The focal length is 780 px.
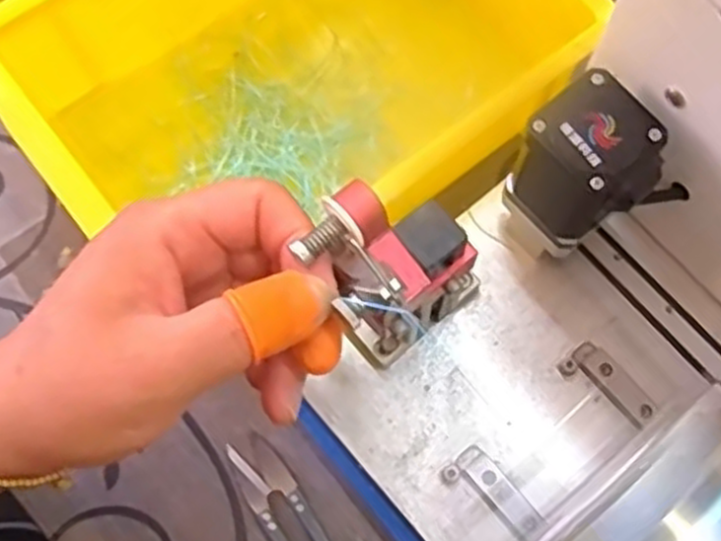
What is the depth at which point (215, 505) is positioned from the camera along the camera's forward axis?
362mm

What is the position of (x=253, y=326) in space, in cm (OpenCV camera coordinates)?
(-3.1, 1.6, 23.1)

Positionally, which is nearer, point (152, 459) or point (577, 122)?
point (577, 122)

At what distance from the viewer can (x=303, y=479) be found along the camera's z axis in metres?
0.361

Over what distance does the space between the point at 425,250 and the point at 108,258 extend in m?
0.100

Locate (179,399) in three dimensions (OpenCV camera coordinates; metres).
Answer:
(-0.053, 0.038, 0.235)

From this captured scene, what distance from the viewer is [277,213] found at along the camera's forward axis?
10.03 inches

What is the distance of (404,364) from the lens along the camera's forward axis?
1.164 ft

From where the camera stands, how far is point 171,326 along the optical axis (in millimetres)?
234

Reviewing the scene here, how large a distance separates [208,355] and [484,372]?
6.30 inches

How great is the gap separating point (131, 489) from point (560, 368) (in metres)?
0.205

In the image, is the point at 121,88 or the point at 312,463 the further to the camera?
the point at 121,88

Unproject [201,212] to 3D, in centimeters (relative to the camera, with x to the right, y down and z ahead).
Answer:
(-4.9, -1.8, 25.1)

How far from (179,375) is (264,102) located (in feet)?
0.681

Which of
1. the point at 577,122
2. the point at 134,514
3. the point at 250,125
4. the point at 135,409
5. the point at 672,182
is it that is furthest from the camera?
the point at 250,125

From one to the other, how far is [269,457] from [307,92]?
18.8 centimetres

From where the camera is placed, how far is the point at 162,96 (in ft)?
1.387

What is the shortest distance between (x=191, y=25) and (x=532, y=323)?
9.43 inches

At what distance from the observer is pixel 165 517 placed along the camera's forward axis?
36.1 centimetres

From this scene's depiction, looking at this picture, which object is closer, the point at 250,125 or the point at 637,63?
the point at 637,63

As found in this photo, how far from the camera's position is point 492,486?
1.098 feet

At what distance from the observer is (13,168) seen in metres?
0.416

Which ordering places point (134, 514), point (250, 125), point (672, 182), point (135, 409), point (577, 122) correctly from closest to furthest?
1. point (135, 409)
2. point (577, 122)
3. point (672, 182)
4. point (134, 514)
5. point (250, 125)
